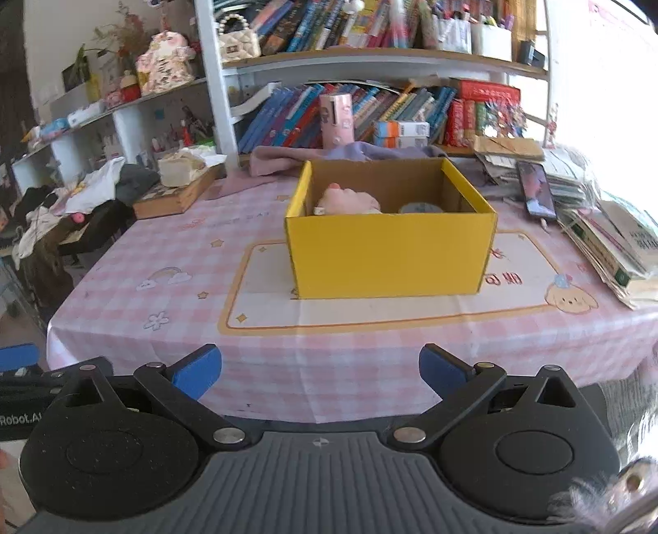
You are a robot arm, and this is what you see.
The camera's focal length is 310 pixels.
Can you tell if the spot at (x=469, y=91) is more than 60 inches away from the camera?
No.

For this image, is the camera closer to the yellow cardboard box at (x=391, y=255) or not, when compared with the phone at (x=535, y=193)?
Yes.

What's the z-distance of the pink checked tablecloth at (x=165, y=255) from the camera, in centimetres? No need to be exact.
I'd estimate 52 centimetres.

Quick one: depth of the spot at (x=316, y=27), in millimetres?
626 millimetres.

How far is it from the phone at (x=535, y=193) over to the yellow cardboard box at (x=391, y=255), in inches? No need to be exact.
Roughly 17 inches in a straight line.

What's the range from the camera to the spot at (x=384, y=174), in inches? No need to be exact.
Close to 19 inches.

